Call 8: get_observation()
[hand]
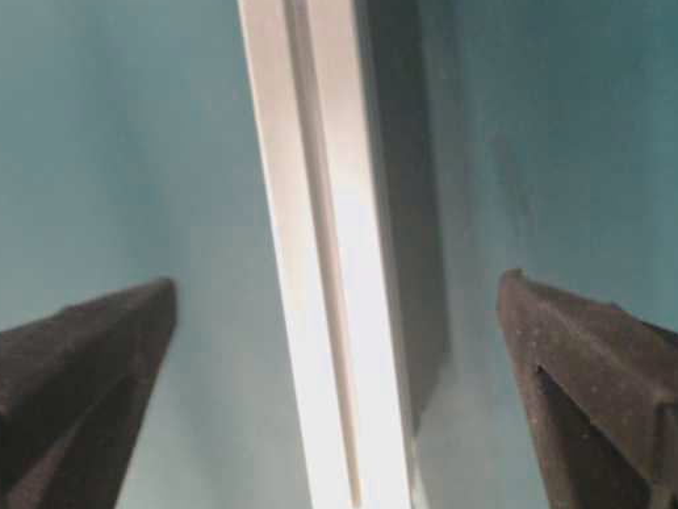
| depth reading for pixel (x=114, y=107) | 278 mm. |
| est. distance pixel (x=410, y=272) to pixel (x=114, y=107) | 112 mm. |
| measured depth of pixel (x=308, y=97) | 241 mm. |
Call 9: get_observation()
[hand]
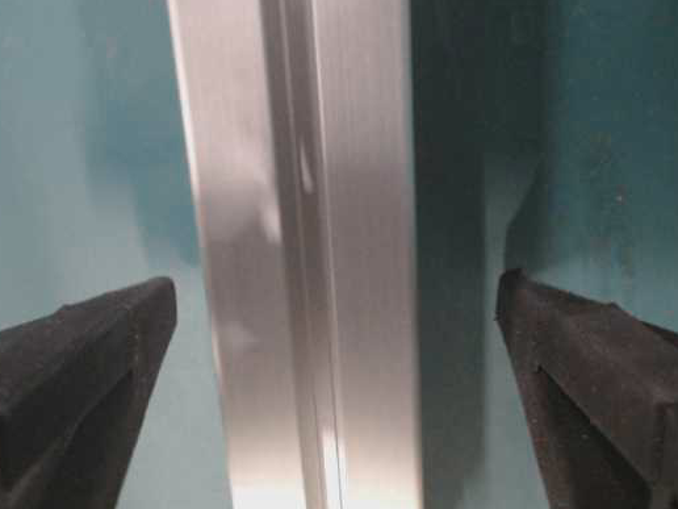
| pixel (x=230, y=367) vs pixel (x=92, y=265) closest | Pixel (x=230, y=367). |
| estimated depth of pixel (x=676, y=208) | 165 mm. |
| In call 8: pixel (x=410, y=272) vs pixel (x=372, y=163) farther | Pixel (x=410, y=272). |
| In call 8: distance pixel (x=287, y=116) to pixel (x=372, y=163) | 28 mm. |
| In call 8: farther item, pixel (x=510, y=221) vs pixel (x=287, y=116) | Pixel (x=510, y=221). |
